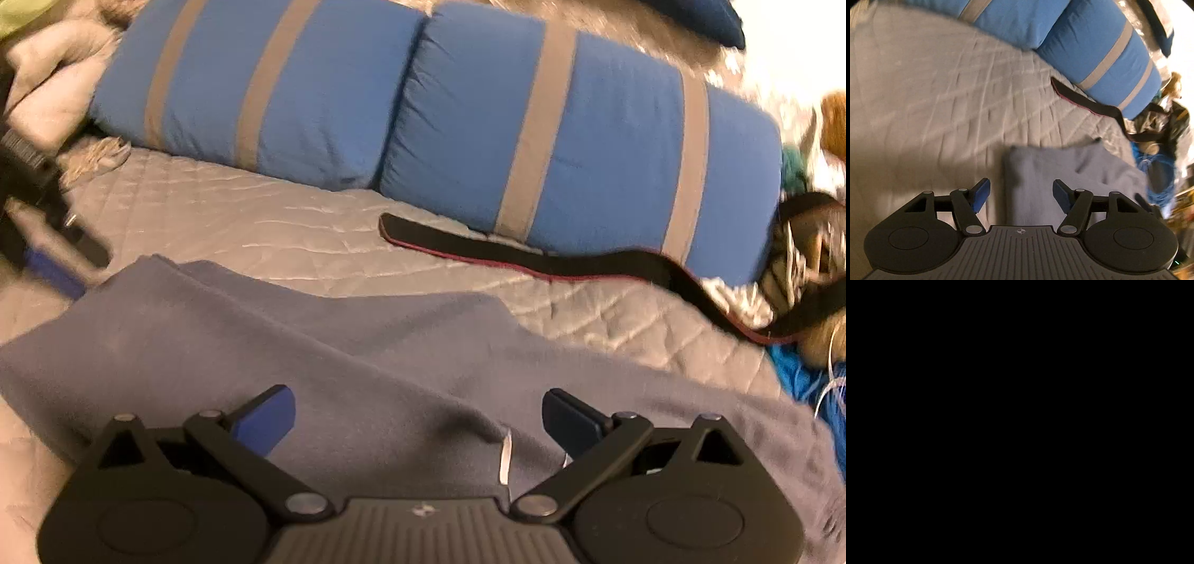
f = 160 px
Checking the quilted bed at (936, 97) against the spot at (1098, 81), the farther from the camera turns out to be the spot at (1098, 81).
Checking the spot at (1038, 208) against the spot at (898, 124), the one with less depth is the spot at (898, 124).
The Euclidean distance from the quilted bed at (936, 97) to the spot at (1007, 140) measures 11 centimeters.
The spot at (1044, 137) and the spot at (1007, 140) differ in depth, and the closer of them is the spot at (1007, 140).
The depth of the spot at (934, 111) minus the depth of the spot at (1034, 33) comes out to -15 centimeters.
